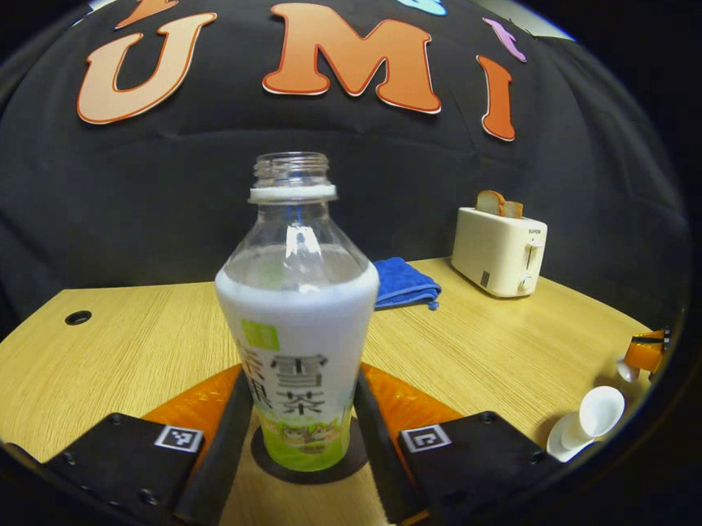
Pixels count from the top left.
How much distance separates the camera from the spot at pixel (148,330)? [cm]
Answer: Maybe 27.7cm.
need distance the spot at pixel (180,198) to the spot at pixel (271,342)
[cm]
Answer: Straight line: 41.7cm.
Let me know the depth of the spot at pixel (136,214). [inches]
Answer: 13.2in from the camera.
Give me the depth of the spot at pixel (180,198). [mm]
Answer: It's 363mm away.
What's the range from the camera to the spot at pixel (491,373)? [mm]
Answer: About 259mm.
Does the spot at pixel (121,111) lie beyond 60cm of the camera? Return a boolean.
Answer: False
